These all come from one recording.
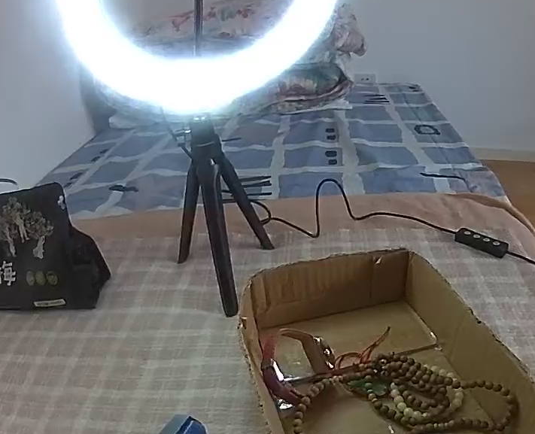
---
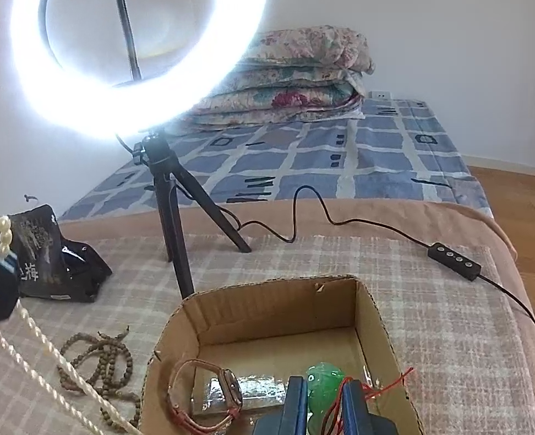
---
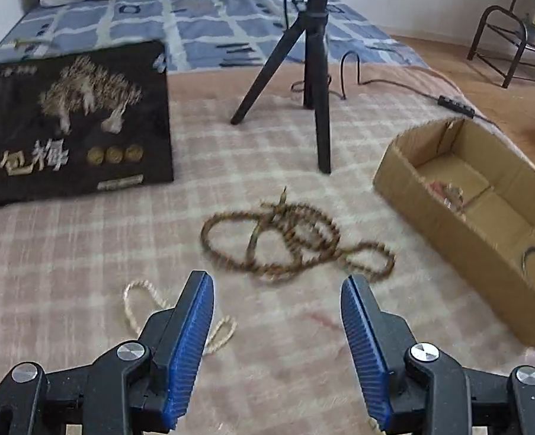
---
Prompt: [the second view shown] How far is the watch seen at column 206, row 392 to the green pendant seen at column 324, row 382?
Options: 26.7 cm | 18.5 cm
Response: 18.5 cm

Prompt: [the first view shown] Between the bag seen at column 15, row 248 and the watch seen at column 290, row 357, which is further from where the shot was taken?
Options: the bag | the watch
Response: the bag

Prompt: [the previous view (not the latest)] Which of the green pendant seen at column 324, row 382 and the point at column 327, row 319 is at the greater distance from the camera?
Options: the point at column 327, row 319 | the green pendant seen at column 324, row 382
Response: the point at column 327, row 319

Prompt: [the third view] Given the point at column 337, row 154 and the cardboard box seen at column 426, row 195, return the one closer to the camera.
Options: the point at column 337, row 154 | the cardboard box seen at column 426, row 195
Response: the cardboard box seen at column 426, row 195

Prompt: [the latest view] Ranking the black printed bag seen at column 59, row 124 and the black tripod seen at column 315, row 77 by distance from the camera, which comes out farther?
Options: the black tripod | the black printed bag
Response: the black tripod

